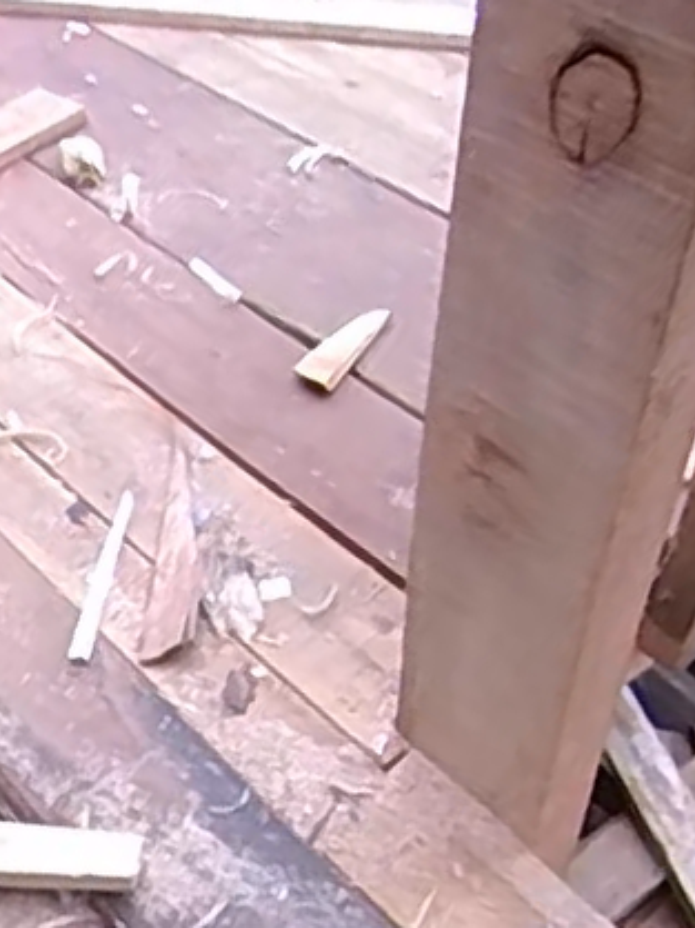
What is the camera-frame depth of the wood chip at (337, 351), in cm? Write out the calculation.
Opposite edges: (385, 308), (316, 390)
Actual size across the view ~ 7.1 cm
Apparent size = sqrt((385 - 316)**2 + (390 - 308)**2) = 107 px
Focal length ~ 1310 px
Depth = focal length * actual size / apparent size = 1310 * 7.1 / 107 = 86.9 cm
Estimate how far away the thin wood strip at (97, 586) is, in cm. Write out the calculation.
Opposite edges: (125, 490), (78, 664)
Actual size across the view ~ 9.8 cm
Apparent size = sqrt((125 - 78)**2 + (664 - 490)**2) = 180 px
Depth = focal length * actual size / apparent size = 1310 * 9.8 / 180 = 71.3 cm
